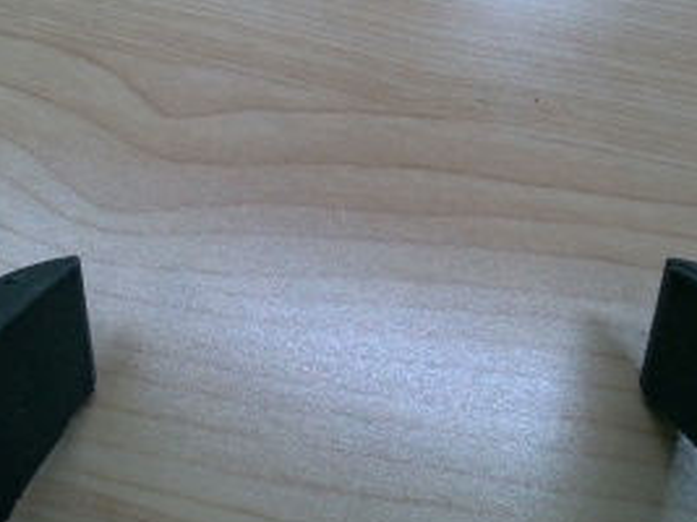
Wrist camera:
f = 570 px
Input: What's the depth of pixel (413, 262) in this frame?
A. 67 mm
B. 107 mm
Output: B
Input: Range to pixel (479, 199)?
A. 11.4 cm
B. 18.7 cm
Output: A
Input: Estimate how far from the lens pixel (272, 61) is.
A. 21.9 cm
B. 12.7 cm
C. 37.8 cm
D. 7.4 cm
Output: B
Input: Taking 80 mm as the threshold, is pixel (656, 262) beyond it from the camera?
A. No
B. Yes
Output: B
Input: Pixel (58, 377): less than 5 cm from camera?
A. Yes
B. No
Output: B
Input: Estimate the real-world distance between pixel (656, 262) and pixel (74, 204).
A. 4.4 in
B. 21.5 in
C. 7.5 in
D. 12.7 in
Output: A
